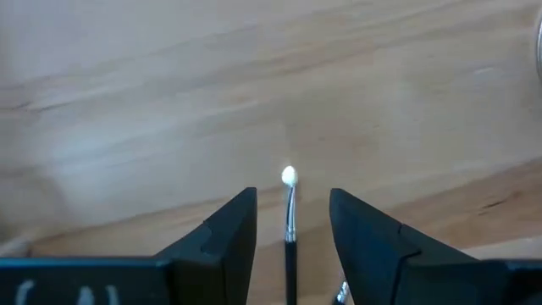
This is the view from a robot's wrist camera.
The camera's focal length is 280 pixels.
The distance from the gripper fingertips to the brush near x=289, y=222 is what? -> 3.7 cm.
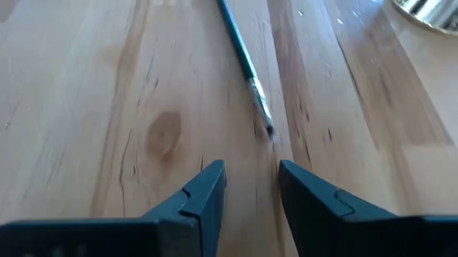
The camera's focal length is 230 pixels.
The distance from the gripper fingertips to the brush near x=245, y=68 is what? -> 5.4 cm.
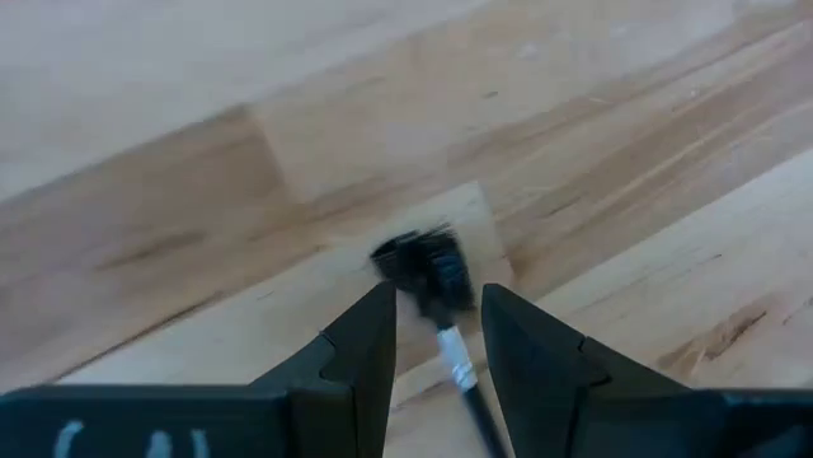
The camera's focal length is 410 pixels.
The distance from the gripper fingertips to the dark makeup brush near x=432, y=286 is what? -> 1.1 cm.
